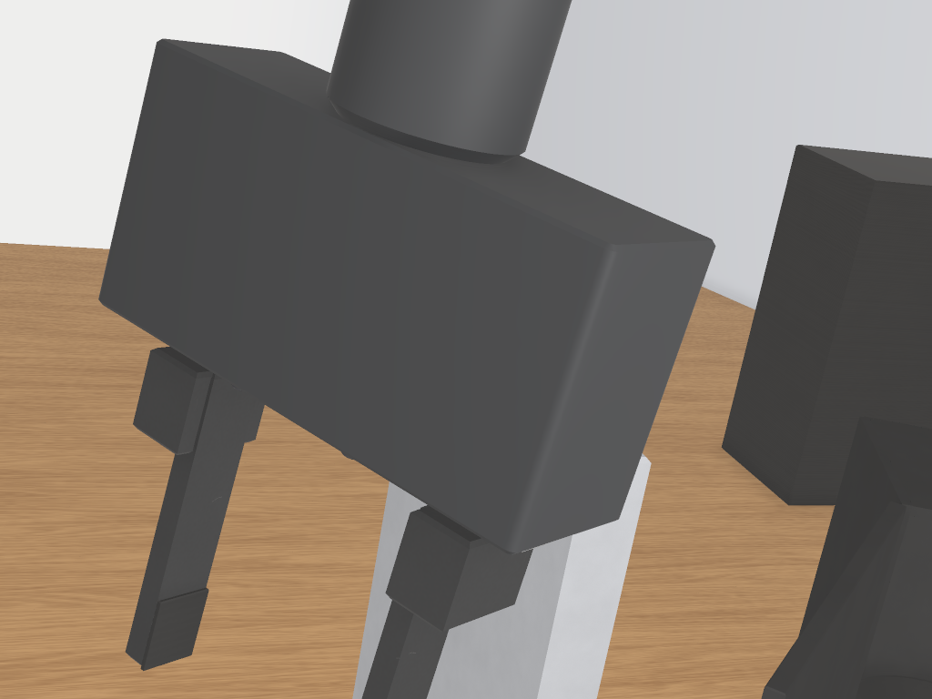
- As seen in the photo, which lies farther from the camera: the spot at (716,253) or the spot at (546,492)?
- the spot at (716,253)
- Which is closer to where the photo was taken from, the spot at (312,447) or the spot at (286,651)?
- The spot at (286,651) is closest.
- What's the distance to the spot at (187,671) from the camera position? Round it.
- It's roughly 2.4 metres from the lens.
